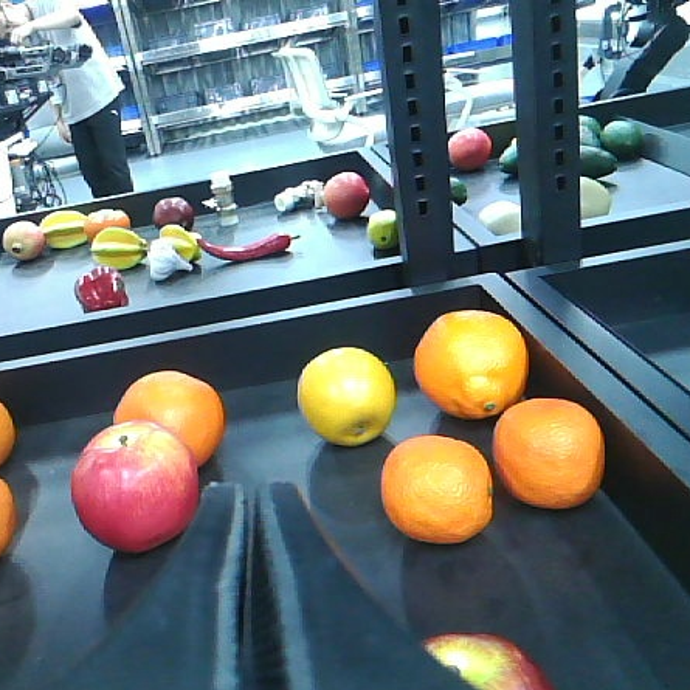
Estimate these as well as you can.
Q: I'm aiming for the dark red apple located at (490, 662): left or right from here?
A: right
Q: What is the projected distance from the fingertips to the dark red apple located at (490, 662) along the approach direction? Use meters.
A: 0.163 meters
